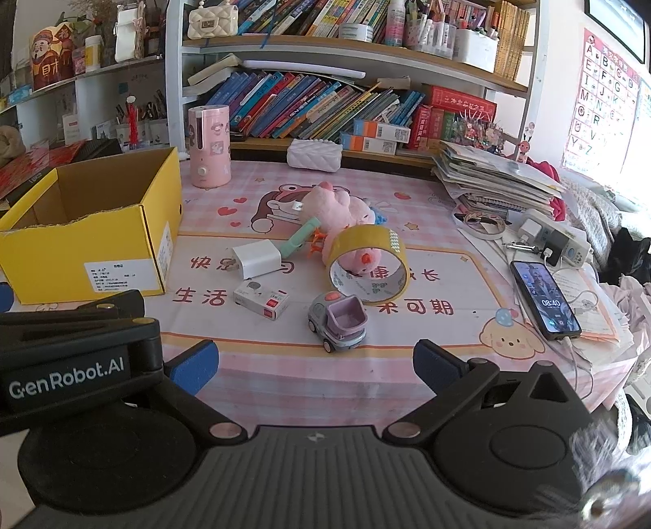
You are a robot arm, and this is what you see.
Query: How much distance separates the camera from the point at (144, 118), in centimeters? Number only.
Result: 81.1
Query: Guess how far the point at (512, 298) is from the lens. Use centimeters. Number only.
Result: 36.8
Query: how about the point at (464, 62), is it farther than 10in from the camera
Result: yes
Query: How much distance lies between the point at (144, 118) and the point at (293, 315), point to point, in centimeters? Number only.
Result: 92.3
